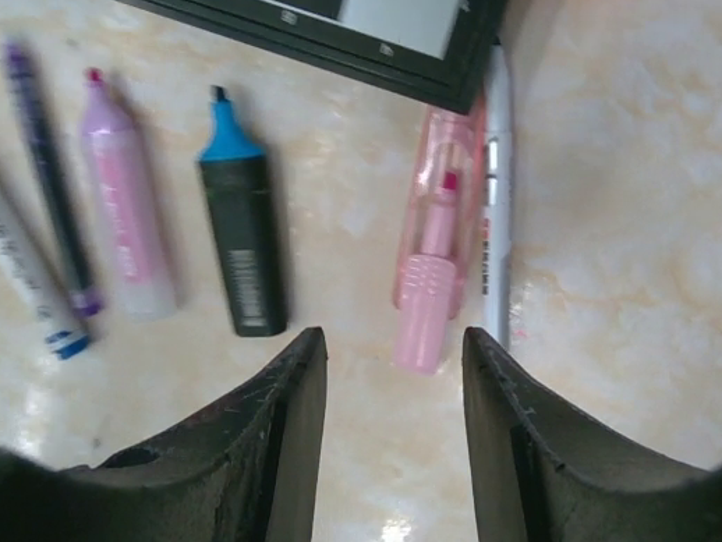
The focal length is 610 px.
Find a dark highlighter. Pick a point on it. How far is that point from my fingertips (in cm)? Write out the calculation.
Where the fingertips would meet: pixel (395, 342), depth ≈ 14.9 cm
Dark highlighter: pixel (232, 163), depth ≈ 22.6 cm
Ahead = object depth - fingertip depth = 22.6 - 14.9 = 7.7 cm
Right of the fingertips ≈ -6.3 cm
Down from the fingertips ≈ -5.6 cm
Distance = √(ahead² + right² + down²) = √(7.7² + (-6.3)² + (-5.6)²) = 11.4 cm
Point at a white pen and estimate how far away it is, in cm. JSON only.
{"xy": [499, 88], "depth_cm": 21.2}
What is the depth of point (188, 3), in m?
0.208
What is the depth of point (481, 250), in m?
0.234
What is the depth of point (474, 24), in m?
0.195
